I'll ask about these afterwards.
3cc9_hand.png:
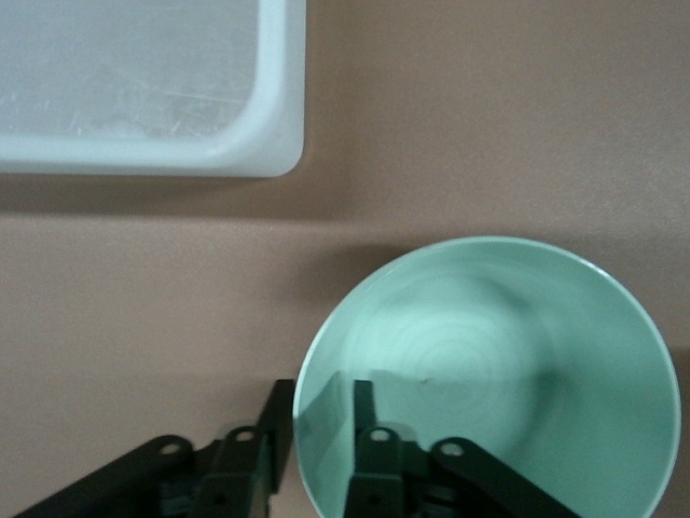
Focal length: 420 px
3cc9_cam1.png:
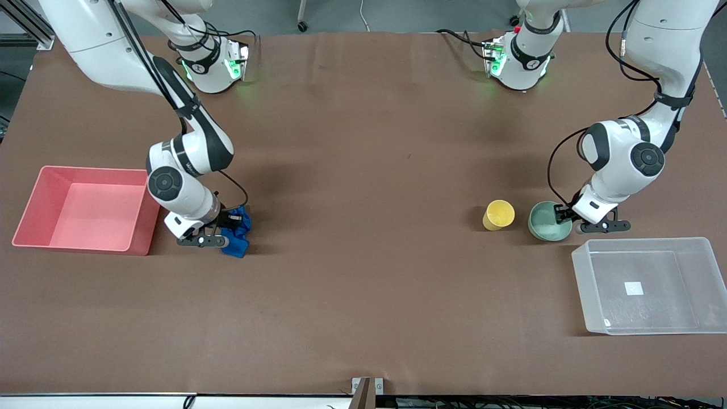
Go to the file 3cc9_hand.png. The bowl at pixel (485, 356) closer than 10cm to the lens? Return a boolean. false
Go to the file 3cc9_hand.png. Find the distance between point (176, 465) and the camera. approximately 10.7cm
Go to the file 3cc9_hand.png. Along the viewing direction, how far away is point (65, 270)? approximately 17.0cm
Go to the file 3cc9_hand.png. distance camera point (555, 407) approximately 16.9cm
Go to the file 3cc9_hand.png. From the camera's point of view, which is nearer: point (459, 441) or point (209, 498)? point (209, 498)
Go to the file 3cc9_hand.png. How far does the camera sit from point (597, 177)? approximately 16.4cm
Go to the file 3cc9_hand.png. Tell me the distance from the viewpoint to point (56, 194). approximately 16.7cm
